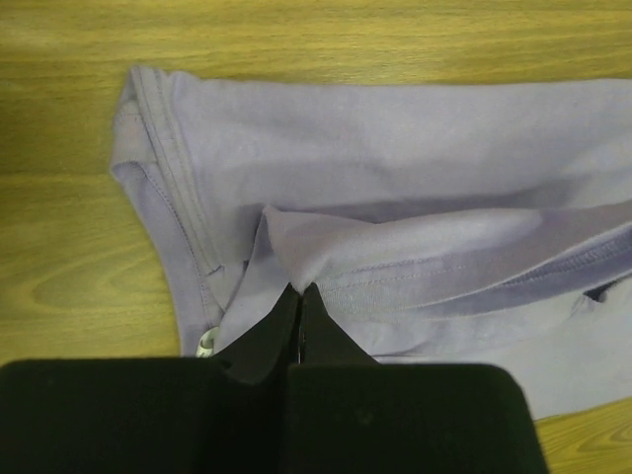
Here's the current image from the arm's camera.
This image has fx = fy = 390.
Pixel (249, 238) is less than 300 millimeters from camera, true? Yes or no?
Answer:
yes
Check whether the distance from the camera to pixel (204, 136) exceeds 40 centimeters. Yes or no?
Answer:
no
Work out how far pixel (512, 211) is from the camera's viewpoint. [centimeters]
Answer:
about 18.3 centimeters
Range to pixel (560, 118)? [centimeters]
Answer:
about 22.6 centimeters
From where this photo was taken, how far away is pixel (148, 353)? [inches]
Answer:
about 8.0 inches
